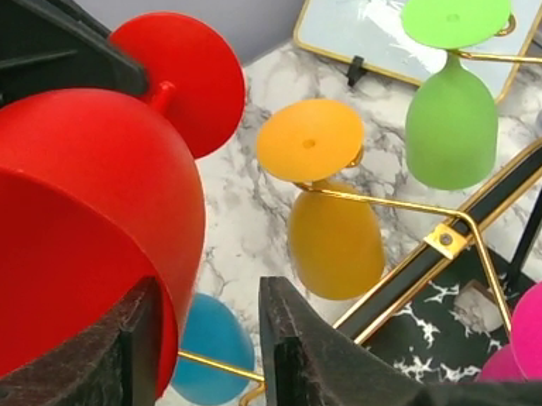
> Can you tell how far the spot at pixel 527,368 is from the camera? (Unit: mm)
274 millimeters
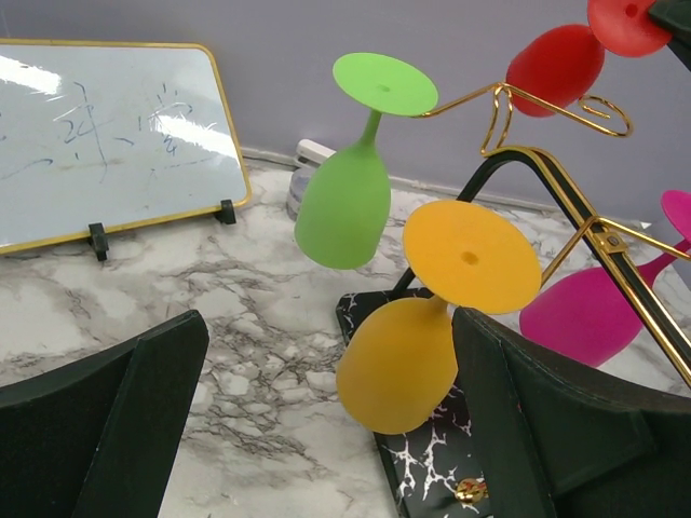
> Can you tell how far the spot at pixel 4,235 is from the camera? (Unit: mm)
409 millimeters
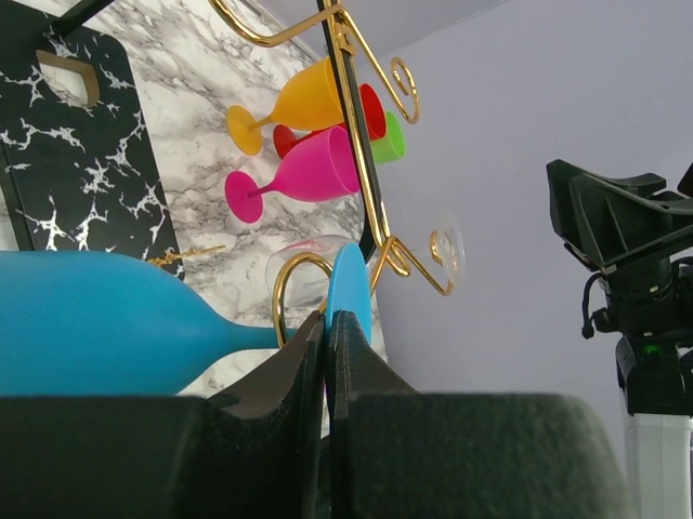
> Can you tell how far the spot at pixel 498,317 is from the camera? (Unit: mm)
833 millimeters
